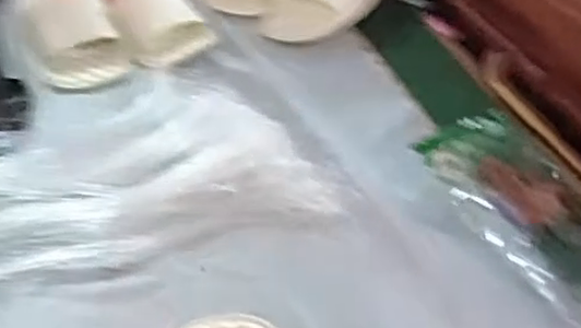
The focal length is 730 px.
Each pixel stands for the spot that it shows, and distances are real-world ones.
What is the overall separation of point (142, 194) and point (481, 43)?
0.41 metres

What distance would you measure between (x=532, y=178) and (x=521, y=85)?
12.1 cm

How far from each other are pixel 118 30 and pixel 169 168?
8.99 inches

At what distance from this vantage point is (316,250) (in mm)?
605

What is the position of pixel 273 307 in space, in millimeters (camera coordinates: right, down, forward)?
(-14, 114, 582)

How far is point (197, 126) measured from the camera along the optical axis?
2.291ft

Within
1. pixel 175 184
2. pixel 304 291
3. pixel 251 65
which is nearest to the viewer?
pixel 304 291

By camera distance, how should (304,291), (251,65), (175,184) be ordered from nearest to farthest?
1. (304,291)
2. (175,184)
3. (251,65)

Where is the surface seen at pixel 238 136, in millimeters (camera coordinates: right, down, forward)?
(-49, -26, 683)

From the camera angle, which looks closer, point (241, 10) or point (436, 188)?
point (436, 188)

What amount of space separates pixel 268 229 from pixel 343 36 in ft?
0.97

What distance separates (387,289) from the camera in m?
0.58

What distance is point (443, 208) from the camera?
62.3 cm

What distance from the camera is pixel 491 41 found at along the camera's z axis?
2.580ft

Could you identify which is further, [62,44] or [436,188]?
[62,44]

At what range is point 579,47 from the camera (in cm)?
70.0

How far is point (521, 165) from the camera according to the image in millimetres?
682

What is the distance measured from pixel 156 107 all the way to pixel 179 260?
0.18m

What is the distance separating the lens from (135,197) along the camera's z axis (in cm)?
64.1

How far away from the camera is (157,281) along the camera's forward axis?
0.59 m

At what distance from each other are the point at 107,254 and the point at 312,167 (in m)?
0.19

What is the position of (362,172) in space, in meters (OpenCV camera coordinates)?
(0.064, 0.007, 0.658)

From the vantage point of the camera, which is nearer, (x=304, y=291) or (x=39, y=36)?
(x=304, y=291)
